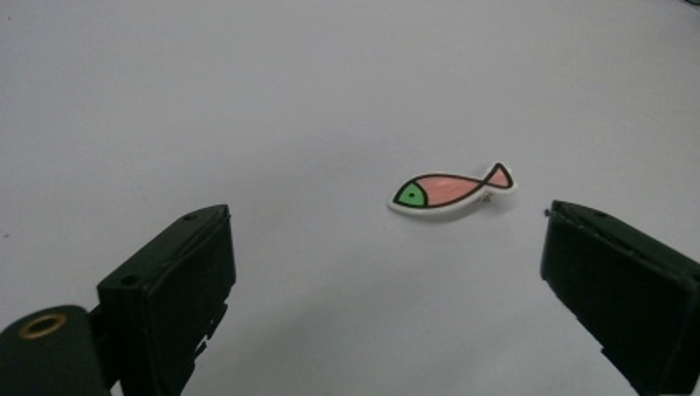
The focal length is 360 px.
What's the extra depth of the spot at (38, 246) beyond the spot at (195, 315)? Round it. Roughly 6 centimetres
Of the spot at (610, 258) and the spot at (61, 137), which one is farther from the camera? The spot at (61, 137)
Looking at this photo, is the spot at (283, 241) or the spot at (119, 377) farther from where the picture was taken? The spot at (283, 241)
